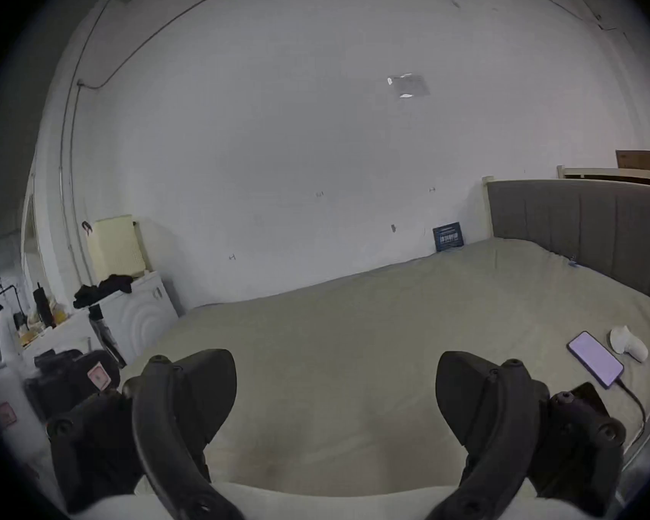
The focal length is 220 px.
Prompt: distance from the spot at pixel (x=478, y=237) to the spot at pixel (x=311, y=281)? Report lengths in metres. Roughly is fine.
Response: approx. 1.04 meters

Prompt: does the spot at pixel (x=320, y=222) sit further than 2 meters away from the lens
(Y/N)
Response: N

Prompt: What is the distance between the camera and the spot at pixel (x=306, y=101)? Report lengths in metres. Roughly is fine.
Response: approx. 0.99 meters

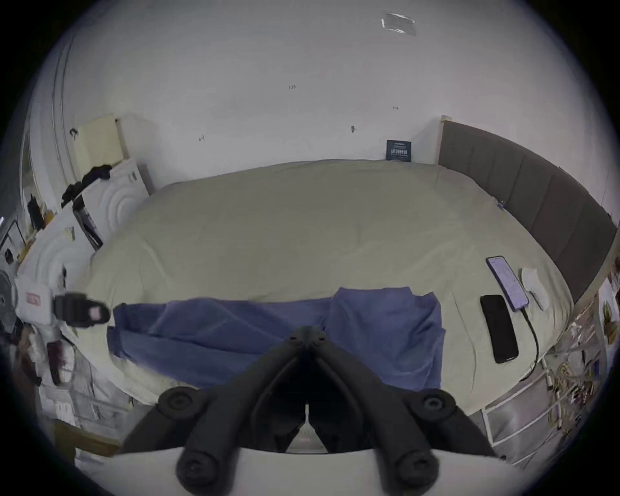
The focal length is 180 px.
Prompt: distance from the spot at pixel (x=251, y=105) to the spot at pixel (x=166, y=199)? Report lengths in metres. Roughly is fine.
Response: approx. 0.73 meters

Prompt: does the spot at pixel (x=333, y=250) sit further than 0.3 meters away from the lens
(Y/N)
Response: Y

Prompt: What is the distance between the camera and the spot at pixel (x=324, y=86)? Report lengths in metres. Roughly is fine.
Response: approx. 0.76 meters

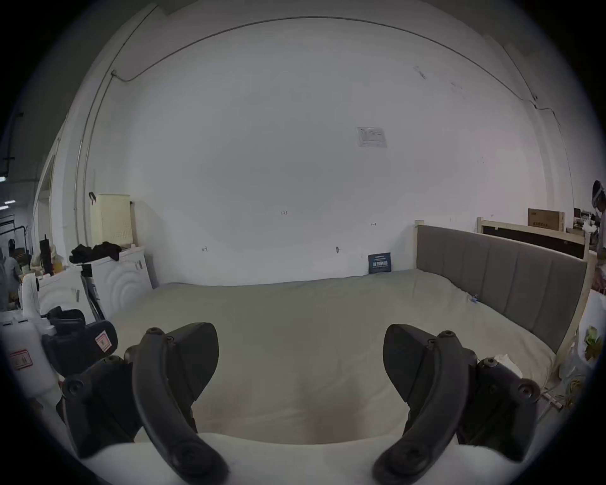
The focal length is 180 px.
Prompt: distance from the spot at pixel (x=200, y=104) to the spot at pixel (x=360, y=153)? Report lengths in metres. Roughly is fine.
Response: approx. 1.37 meters

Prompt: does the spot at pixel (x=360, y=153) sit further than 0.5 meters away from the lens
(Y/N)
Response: Y

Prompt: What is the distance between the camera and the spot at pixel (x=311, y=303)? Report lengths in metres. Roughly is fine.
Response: approx. 0.84 meters

